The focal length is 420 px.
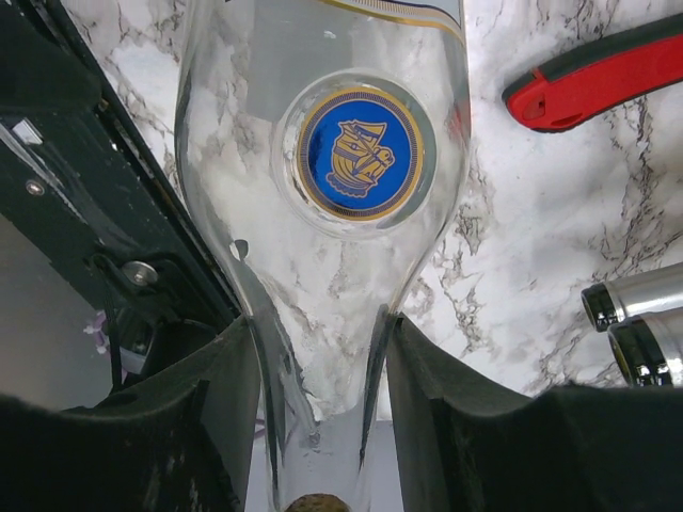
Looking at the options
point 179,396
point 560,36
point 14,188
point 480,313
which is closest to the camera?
point 179,396

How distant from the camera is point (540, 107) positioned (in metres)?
0.22

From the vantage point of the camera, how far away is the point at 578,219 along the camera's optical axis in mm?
302

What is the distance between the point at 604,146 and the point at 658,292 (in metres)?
0.10

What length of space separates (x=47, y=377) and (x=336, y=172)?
1.789ft

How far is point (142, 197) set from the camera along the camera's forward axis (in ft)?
1.00

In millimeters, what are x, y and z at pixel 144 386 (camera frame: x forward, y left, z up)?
(80, 38, -25)

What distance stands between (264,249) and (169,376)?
0.03 m

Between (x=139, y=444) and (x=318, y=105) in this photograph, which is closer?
(x=139, y=444)

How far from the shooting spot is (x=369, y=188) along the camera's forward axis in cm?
9.2

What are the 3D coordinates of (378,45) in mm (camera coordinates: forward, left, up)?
(91, -7, 47)

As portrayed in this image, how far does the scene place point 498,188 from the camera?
286mm

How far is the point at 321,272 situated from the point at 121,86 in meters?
0.22

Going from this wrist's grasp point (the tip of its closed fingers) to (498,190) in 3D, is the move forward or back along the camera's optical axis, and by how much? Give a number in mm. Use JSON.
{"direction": "forward", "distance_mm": 138}

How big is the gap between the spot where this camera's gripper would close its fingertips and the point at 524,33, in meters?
0.18

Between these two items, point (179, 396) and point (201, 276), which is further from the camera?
point (201, 276)

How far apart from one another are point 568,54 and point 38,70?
0.23 metres

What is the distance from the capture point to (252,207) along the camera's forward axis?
0.314 feet

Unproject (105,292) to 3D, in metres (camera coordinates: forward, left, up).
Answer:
(0.378, 0.218, -0.031)

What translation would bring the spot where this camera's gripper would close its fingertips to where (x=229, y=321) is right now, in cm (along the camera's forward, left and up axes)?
(26.1, 10.7, -4.2)

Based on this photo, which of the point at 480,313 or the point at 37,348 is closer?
the point at 480,313

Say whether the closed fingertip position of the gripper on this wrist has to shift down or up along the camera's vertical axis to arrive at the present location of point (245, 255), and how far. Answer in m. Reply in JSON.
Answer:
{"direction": "up", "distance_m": 0.020}

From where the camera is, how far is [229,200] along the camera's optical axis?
0.320ft

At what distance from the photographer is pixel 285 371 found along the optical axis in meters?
0.11

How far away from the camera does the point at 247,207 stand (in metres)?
0.10

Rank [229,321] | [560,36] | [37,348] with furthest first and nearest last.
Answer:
[37,348]
[229,321]
[560,36]

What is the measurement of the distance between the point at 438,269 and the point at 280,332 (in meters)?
0.26
